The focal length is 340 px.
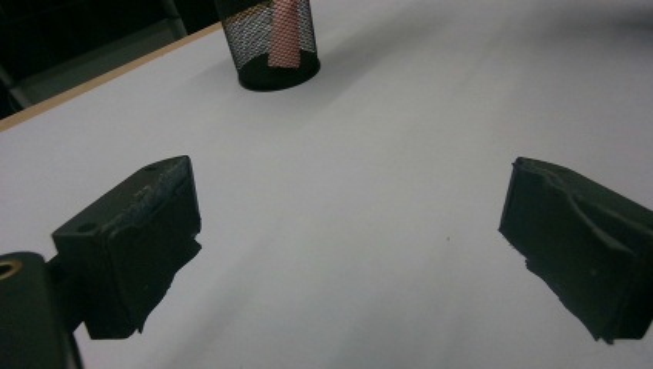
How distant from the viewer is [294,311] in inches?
5.81

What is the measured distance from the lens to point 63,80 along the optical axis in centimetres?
141.2

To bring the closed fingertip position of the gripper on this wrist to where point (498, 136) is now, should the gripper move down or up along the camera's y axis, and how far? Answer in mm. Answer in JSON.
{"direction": "up", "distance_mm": 34}

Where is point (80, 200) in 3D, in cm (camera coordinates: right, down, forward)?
(-16.9, 1.1, 22.8)

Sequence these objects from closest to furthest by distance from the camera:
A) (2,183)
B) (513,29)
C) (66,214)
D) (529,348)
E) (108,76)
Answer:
(529,348)
(66,214)
(2,183)
(513,29)
(108,76)

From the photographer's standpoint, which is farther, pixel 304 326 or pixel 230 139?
pixel 230 139

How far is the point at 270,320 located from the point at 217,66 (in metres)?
0.315

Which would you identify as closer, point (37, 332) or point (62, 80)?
point (37, 332)

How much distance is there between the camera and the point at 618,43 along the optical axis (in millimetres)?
296

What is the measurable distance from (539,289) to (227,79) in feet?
1.055

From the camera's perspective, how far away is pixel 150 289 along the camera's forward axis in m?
0.073

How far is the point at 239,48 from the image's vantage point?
11.72 inches

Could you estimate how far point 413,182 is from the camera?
199mm

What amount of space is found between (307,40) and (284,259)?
0.724ft

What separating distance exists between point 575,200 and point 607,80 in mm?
263

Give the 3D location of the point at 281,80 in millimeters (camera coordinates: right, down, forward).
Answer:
(-42, -96, 309)

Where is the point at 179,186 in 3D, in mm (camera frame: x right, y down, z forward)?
(-38, 1, 86)

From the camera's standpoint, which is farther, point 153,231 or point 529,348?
point 529,348

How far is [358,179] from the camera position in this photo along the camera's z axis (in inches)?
8.15

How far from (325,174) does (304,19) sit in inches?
6.36

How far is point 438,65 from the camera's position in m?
0.307

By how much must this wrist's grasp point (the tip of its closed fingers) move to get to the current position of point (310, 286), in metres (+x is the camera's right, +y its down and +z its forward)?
(-0.017, 0.046, 0.044)

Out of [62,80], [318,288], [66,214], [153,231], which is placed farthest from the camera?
[62,80]

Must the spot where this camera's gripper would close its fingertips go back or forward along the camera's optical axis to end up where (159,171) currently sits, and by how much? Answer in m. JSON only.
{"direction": "back", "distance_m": 0.028}

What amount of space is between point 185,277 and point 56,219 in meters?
0.118

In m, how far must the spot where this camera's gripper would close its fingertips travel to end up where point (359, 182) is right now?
0.094

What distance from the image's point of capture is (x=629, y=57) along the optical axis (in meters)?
0.276
